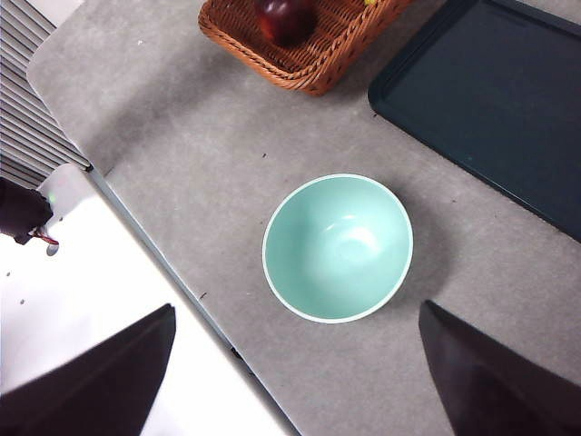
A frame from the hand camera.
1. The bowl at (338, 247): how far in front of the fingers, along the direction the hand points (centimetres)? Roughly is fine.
23cm.
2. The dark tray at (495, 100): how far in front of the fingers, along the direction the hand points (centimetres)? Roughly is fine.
28cm.
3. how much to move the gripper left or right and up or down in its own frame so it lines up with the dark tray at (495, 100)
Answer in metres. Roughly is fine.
0.18m right and 0.04m up.
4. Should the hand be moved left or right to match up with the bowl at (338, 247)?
Right.
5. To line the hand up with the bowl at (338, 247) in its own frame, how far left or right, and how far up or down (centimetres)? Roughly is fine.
4cm right and 9cm down.
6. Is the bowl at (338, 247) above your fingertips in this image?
Yes.
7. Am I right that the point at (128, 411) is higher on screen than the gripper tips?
No.
